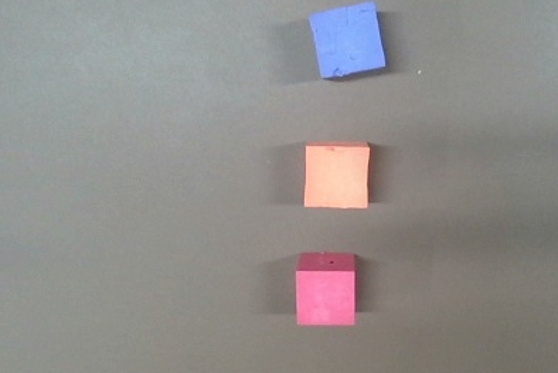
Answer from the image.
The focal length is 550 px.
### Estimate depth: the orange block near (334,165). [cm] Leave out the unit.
53.3

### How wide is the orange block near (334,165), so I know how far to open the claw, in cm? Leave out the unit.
5.9

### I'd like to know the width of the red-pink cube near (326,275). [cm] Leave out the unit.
5.9

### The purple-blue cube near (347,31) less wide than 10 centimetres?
Yes

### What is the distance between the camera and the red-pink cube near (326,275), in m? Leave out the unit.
0.559

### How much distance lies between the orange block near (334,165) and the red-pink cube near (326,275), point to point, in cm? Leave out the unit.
11.3

